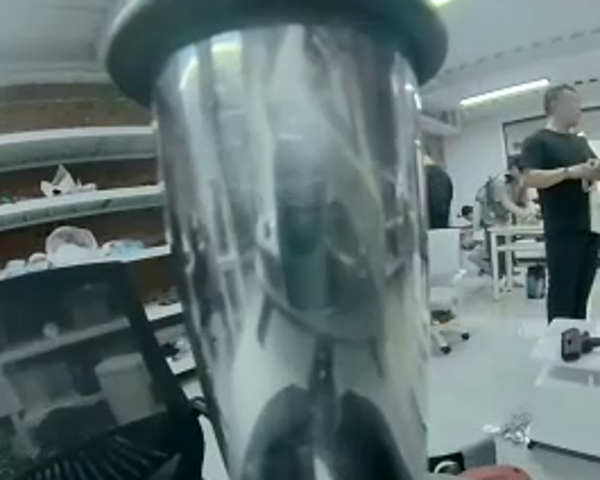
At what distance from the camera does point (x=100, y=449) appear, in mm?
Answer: 552 mm
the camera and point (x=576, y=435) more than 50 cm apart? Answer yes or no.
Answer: yes
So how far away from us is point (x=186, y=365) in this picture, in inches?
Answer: 100.4 in
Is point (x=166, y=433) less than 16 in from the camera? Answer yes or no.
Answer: no
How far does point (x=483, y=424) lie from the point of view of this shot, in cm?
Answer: 141.6 cm
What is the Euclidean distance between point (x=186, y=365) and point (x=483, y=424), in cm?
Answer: 216.3 cm
